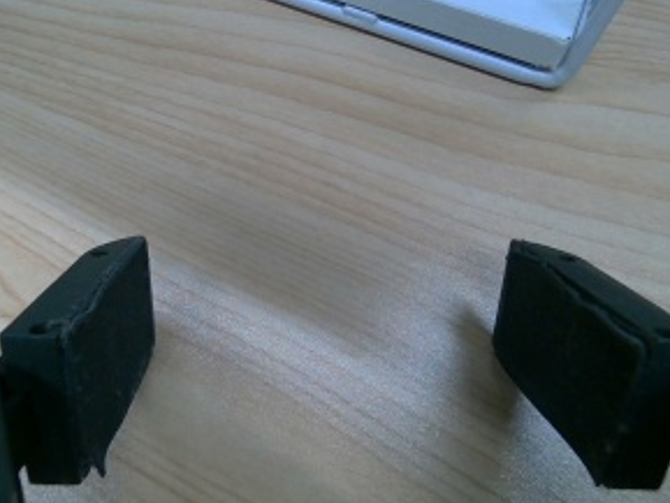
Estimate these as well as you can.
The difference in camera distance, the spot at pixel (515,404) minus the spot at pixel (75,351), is 42 mm.
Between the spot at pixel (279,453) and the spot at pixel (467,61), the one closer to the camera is the spot at pixel (279,453).
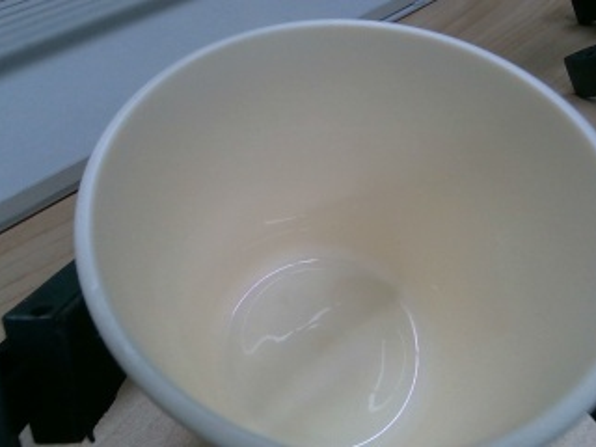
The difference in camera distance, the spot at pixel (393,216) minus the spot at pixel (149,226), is 31 mm.
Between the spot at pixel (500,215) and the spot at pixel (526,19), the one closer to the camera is the spot at pixel (500,215).
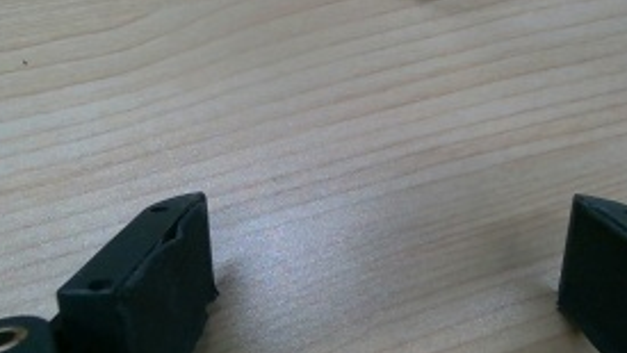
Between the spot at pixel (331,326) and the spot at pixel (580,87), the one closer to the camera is the spot at pixel (331,326).
